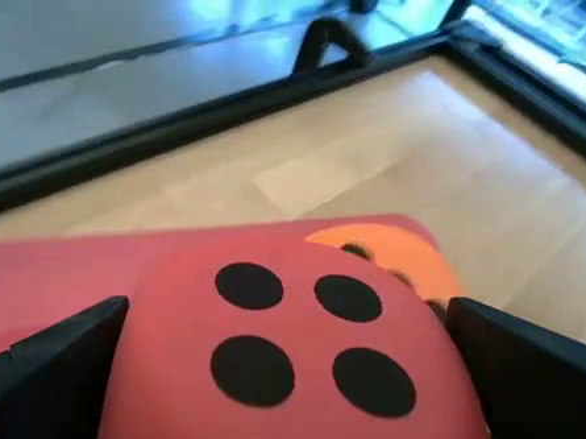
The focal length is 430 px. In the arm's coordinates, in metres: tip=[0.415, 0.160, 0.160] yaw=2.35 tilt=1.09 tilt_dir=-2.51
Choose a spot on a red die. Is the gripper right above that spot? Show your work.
Red die: at (294, 350)
Going straight down, the gripper lands at: (282, 316)
Error right in the picture ≈ -0.007 m, ignoring height (the point only appears right of the landing spot because of the viewpoint)
Error up in the picture ≈ -0.021 m
Picture right, in the arm's axes = (cos(yaw), sin(yaw)) = (cos(2.35), sin(2.35)) = (-0.703, 0.711)
Picture up, in the arm's axes = (-sin(yaw), cos(yaw)) = (-0.711, -0.703)
Move = error right · picture right + error up · picture up = -0.007 · (-0.703, 0.711) + (-0.021) · (-0.711, -0.703) = (0.020, 0.010) m
New position = tip + move = (0.415, 0.160) + (0.020, 0.010) = (0.435, 0.170) m
Length of the move = √(0.020² + 0.010²) = 0.022 m
Lined up (within 0.02 m)? 0.022 ≥ 0.02, so no
